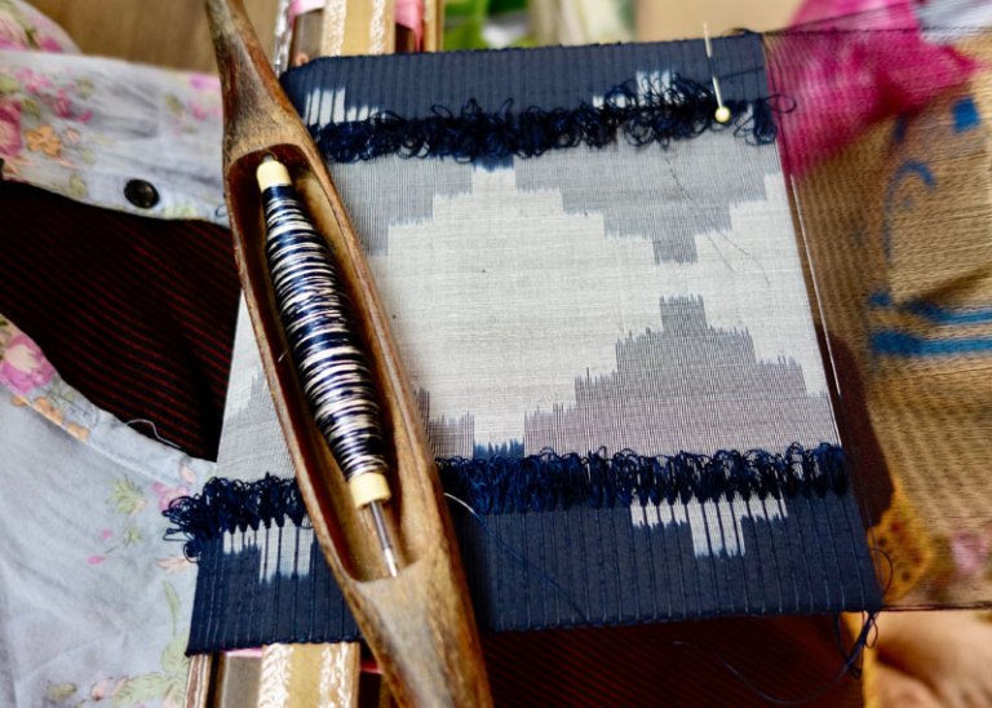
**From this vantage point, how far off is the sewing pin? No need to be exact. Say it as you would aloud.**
thirty-six centimetres

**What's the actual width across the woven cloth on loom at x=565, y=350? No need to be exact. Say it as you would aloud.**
seventeen centimetres

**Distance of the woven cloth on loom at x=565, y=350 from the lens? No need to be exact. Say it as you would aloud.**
thirty-two centimetres

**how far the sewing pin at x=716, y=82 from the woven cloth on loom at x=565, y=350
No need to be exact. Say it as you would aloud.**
eleven centimetres

